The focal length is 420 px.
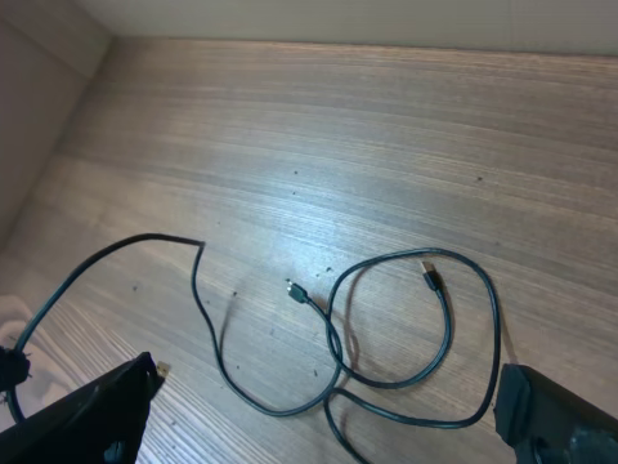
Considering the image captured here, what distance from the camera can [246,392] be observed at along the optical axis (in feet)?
1.59

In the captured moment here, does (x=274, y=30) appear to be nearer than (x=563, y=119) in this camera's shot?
No

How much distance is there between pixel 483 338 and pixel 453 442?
0.318ft

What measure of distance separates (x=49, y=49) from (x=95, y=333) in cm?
56.8

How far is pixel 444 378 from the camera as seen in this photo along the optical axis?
0.39 meters

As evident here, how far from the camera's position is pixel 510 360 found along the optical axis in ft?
1.20

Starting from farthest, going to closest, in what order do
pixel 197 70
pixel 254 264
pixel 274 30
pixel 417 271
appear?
pixel 197 70, pixel 274 30, pixel 254 264, pixel 417 271

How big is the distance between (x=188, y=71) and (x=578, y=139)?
61.9 cm

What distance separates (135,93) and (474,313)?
718 millimetres

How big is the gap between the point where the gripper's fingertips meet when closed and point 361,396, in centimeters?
35.5

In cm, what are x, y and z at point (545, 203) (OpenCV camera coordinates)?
(22.9, -2.8, 39.2)

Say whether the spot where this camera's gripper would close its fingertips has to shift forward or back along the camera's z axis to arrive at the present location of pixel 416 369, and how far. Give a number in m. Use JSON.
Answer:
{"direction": "forward", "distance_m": 0.308}

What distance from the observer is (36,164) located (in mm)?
863

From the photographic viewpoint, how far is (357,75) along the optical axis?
1.821 ft

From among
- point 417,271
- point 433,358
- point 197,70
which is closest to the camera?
point 433,358

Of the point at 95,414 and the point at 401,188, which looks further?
the point at 401,188

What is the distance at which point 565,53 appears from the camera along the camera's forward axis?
1.402ft

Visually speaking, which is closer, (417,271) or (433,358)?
(433,358)

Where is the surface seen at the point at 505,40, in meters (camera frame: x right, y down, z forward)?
(0.219, -0.213, 0.450)

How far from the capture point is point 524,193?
0.40m

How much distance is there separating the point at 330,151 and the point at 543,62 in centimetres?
26.0

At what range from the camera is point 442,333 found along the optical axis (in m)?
0.40

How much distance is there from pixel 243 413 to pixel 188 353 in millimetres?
115

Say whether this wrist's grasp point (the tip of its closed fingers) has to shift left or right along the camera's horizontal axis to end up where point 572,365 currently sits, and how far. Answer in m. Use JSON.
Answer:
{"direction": "right", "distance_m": 0.219}

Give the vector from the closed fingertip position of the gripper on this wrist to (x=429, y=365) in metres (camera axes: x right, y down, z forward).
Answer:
(0.112, 0.094, 0.302)

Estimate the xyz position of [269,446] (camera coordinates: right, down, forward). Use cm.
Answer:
(-4.2, 23.1, 45.1)

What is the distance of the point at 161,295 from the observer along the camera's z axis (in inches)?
23.58
